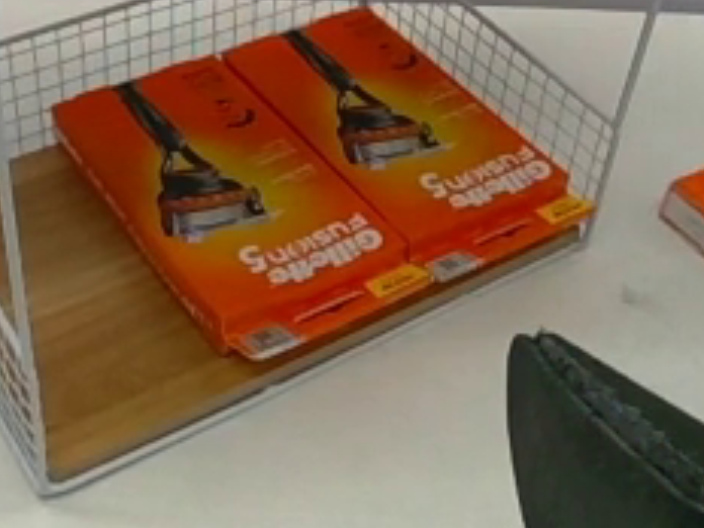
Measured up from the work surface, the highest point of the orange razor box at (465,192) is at 0.039 m.
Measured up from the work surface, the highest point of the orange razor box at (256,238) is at 0.039 m.
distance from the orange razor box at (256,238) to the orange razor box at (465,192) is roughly 0.106 m
